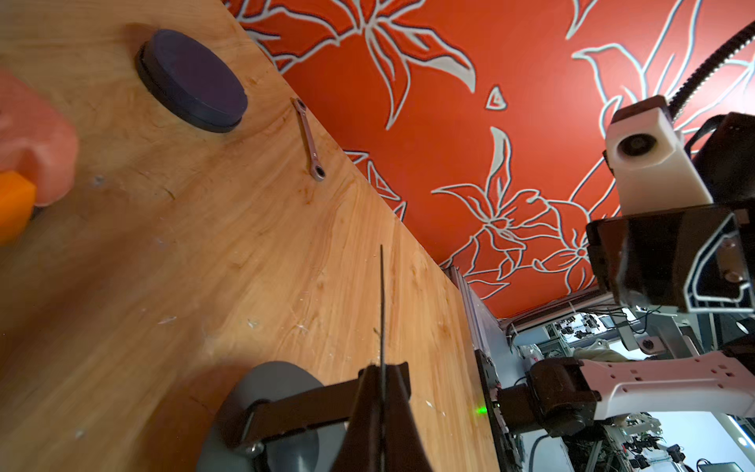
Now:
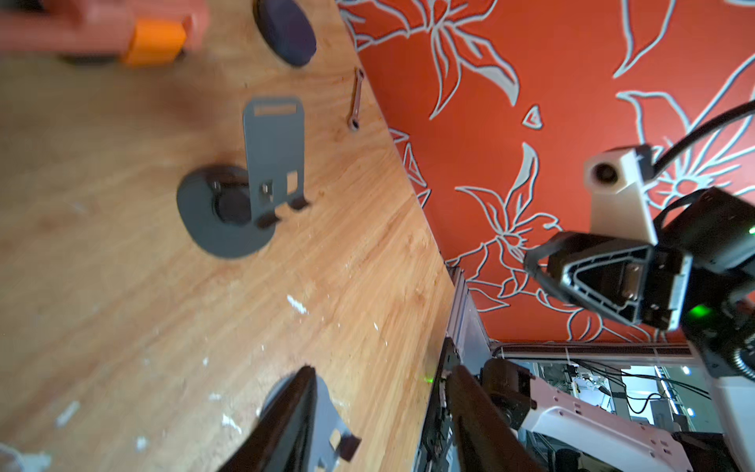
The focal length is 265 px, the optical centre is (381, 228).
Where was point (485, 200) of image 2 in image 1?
[465, 194]
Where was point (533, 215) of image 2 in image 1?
[515, 194]
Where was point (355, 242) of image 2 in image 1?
[374, 319]
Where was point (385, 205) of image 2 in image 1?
[381, 249]
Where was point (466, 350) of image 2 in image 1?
[491, 348]
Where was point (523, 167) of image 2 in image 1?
[496, 151]
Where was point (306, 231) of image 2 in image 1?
[325, 351]
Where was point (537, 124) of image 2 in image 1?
[501, 105]
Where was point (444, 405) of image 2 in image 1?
[506, 431]
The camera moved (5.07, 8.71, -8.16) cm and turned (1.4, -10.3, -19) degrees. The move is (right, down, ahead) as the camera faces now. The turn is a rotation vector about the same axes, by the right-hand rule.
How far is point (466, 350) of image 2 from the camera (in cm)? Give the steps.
In image 1: (491, 348)
Lens distortion: small, but non-square pixels can throw off triangulation
Estimated depth ≈ 64.7 cm
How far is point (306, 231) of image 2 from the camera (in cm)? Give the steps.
In image 1: (325, 351)
Lens distortion: small, but non-square pixels can throw off triangulation
Estimated depth ≈ 31.4 cm
